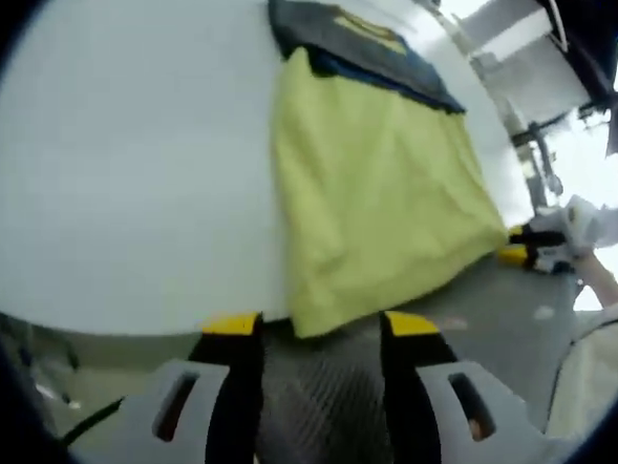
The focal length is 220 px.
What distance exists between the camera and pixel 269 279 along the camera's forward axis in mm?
132

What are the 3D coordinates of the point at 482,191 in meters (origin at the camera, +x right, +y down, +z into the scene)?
(0.249, -0.056, 0.248)

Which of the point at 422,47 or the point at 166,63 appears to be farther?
the point at 422,47

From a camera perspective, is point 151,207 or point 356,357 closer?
point 151,207

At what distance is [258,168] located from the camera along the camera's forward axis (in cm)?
14.2

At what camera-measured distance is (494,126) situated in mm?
431

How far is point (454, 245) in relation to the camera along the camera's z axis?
0.201 m

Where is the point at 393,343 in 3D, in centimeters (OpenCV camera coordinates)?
(3.2, 4.4, 7.5)

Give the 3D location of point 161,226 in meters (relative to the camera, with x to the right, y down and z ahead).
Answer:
(-0.088, -0.002, 0.111)

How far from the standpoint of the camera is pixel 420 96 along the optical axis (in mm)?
240

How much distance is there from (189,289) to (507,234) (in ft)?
1.249

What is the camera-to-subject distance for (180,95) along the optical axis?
12.5 cm

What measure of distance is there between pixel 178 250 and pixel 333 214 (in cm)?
10.2

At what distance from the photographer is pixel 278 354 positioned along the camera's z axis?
0.418 ft

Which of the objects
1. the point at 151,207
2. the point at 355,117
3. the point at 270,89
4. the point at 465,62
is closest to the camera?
the point at 151,207

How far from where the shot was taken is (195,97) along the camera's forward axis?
130 millimetres

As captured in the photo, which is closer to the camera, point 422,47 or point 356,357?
point 356,357

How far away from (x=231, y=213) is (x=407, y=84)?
0.905 ft

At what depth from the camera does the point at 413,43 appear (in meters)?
0.322

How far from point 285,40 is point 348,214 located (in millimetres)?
188

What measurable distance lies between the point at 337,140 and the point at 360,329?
145 millimetres

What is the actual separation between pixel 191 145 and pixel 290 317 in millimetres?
129

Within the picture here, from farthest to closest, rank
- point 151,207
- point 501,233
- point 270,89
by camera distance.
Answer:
point 501,233, point 270,89, point 151,207
